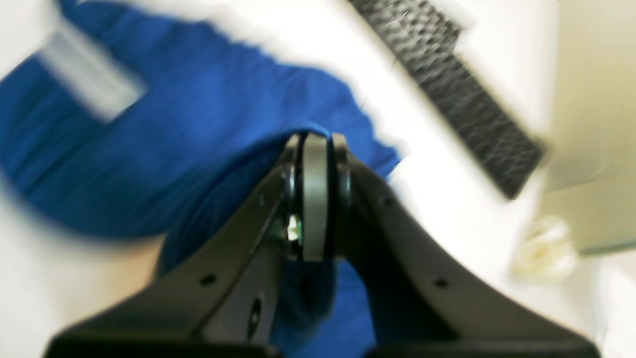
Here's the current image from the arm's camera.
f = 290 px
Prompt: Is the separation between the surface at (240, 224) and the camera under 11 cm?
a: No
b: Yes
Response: b

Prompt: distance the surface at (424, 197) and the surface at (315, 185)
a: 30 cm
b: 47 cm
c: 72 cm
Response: a

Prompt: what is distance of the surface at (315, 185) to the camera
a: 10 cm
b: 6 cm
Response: a

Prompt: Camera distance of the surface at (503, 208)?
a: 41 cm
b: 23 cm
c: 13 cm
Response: a

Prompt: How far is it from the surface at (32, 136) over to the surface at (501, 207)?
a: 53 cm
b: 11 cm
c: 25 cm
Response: a

